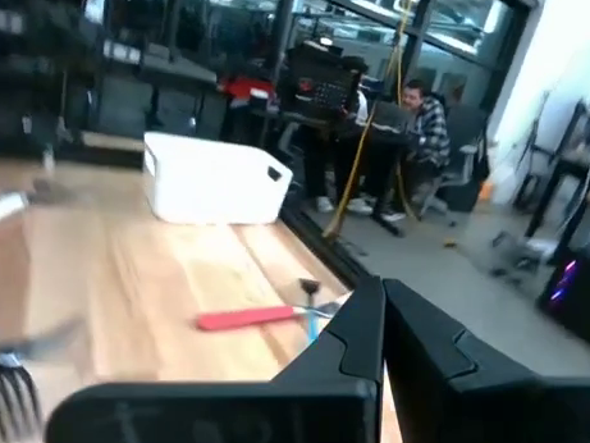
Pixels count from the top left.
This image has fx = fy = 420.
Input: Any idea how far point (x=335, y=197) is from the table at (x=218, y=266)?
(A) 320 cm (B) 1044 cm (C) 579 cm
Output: A
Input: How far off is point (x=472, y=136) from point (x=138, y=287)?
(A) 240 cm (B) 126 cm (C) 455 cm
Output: C
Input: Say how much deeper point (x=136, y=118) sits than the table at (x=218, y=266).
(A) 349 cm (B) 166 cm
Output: A
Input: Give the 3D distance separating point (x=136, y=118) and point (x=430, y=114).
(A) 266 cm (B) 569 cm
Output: A
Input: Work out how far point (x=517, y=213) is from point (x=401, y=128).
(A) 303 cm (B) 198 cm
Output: A
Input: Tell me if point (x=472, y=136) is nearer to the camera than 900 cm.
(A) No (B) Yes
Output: B
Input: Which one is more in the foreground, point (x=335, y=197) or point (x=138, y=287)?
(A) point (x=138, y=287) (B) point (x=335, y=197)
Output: A
